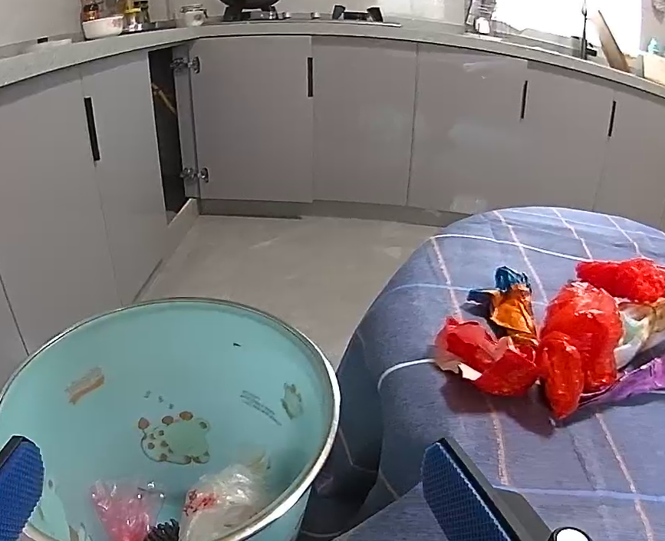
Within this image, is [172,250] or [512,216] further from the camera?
[172,250]

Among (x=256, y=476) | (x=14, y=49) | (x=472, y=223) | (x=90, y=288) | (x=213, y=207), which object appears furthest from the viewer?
(x=213, y=207)

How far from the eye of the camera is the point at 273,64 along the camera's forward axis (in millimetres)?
1610

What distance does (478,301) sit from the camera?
0.34 meters

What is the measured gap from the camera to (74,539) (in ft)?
0.94

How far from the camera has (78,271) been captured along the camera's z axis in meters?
0.92

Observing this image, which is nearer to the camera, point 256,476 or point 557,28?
point 256,476

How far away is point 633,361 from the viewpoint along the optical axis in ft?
0.98

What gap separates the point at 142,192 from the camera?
4.081ft

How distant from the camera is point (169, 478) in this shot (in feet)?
1.36

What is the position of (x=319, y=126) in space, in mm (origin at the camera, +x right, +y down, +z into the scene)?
(-34, -544, 1741)

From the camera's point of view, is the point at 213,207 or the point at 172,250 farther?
the point at 213,207

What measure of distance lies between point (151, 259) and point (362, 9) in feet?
4.99

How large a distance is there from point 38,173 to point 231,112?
1067mm

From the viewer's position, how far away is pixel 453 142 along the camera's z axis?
5.744 feet

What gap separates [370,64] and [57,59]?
116.5 cm

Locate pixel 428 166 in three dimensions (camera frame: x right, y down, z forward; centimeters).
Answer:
(38.4, -40.3, 180.9)

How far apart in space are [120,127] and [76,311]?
0.48m

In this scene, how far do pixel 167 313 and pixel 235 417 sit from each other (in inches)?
4.36

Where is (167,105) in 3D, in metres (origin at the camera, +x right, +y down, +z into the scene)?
(-0.624, -0.667, 1.721)

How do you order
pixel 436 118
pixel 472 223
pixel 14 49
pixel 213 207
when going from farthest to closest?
pixel 213 207 → pixel 436 118 → pixel 14 49 → pixel 472 223

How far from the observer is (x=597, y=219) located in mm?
536

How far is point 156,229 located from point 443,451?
141.2 centimetres
